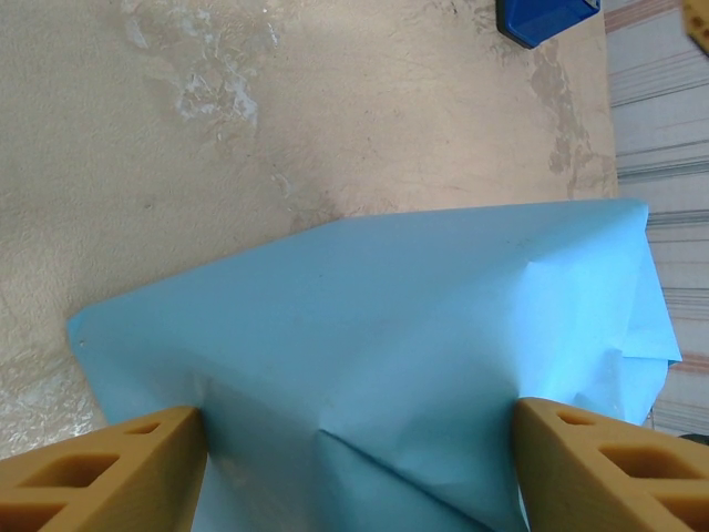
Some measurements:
For alignment with the blue block at pixel x=530, y=22, is a rightward move of the end effector required?

Yes

Camera-to-blue block at pixel x=530, y=22 range? Answer in centimeters.

Roughly 36.8 cm

For alignment with the paper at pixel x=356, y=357, how much vertical motion in the tool frame does the gripper need? Answer in centimeters.

Up 2.4 cm

What is the distance between the camera and the paper? Answer in centimeters.

Roughly 7.6 cm

